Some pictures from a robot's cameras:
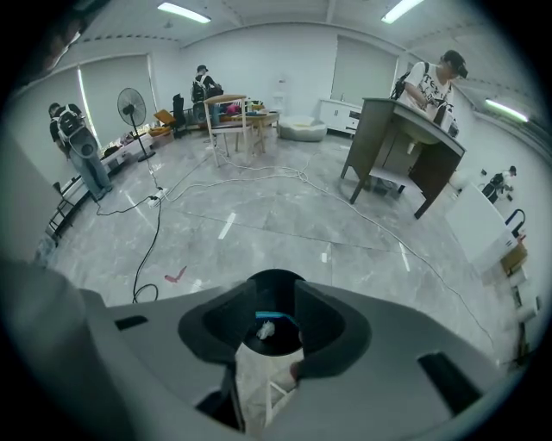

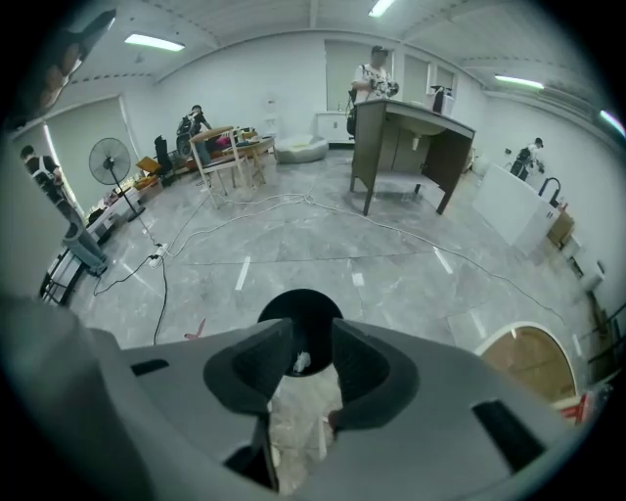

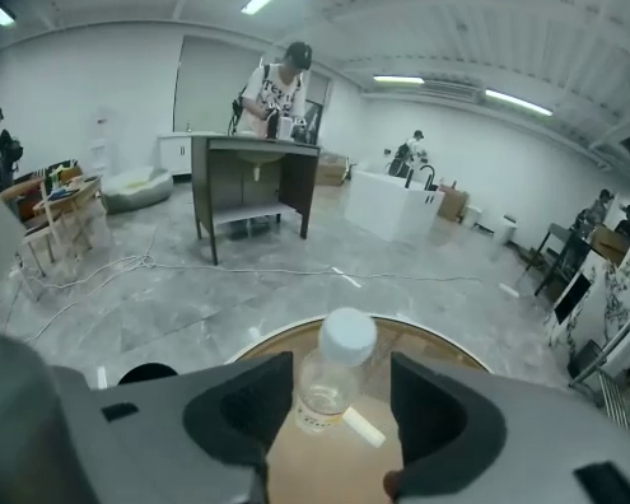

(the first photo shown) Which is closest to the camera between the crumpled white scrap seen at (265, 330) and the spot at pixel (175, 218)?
crumpled white scrap seen at (265, 330)
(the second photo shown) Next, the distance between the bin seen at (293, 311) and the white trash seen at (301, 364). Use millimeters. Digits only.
186
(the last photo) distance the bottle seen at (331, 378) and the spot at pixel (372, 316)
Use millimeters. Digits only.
272
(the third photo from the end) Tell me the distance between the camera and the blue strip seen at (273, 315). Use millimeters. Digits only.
411
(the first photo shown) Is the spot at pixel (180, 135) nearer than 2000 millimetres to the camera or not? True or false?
false
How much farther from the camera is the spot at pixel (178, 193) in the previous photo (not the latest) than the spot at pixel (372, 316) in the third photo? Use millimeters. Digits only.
1441
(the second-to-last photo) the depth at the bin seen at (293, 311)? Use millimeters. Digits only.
440
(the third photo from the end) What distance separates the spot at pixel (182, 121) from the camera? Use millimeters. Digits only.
2559
